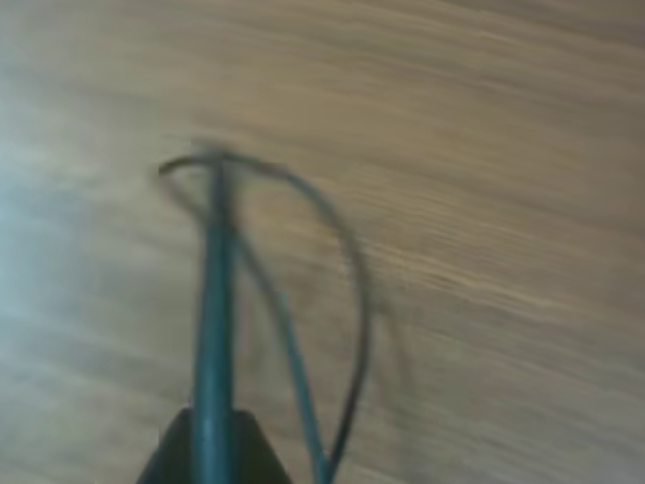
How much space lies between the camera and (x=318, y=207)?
311 millimetres

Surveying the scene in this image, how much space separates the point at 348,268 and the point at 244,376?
6.8cm

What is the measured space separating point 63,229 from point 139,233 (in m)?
0.037

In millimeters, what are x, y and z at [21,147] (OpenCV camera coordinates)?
(-149, -46, 303)

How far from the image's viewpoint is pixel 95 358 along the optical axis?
0.281 metres

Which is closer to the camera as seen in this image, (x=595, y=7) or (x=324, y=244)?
(x=324, y=244)

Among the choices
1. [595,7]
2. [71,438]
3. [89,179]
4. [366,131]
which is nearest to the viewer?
[71,438]

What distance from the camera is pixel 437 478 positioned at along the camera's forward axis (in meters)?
0.285

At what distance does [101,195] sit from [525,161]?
204 mm

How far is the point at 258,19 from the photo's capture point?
0.336m

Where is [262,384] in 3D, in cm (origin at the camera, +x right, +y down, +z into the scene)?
(-2.7, 6.2, 28.7)

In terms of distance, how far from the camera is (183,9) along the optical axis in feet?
1.095

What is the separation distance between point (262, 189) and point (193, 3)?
0.112 metres

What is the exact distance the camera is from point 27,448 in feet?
0.877

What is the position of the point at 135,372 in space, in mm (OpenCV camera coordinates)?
(-82, 58, 281)

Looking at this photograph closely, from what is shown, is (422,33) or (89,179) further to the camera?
(422,33)

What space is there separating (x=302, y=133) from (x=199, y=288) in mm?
91

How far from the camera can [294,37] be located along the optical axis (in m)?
0.335

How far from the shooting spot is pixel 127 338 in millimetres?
285

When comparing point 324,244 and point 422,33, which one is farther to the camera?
point 422,33

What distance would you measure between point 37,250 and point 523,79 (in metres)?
0.253

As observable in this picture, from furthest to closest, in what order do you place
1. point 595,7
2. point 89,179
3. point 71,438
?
point 595,7 > point 89,179 > point 71,438

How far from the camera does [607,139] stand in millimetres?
337
